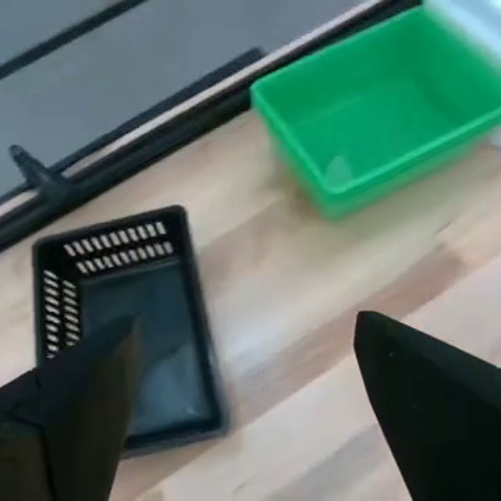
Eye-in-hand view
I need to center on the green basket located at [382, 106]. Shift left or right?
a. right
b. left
a
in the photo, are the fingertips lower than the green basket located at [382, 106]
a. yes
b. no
a
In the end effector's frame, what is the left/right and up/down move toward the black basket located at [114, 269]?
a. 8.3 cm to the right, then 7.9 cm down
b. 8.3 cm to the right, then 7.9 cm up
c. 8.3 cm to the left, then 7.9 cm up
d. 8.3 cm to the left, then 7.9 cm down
d
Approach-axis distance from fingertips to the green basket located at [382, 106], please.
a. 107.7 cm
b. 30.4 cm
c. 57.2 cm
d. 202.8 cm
b
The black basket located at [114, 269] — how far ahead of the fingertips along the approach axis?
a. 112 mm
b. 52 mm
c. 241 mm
c
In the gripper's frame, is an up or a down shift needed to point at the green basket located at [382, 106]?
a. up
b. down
a
